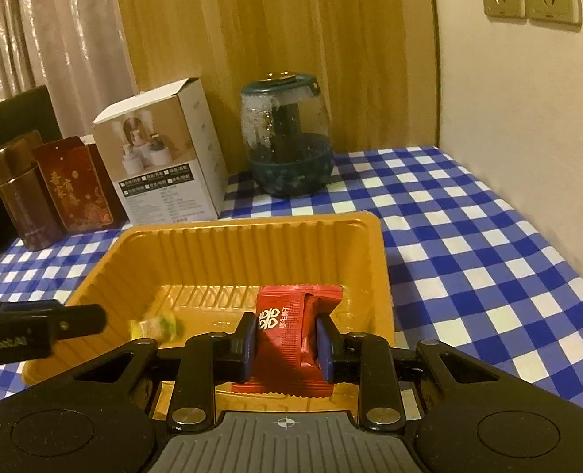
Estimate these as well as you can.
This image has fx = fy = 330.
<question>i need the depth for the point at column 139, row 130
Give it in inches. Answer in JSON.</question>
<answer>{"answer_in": 14.5}</answer>
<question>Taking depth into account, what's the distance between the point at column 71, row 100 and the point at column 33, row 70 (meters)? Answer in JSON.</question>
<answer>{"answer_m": 0.259}</answer>
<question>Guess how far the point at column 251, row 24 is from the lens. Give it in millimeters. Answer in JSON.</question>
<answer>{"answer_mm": 429}</answer>
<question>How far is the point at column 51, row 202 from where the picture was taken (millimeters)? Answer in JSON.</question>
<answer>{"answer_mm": 460}</answer>
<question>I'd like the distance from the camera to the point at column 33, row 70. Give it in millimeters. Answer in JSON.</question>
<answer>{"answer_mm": 1010}</answer>
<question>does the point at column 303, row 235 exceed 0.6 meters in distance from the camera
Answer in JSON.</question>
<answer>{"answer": false}</answer>
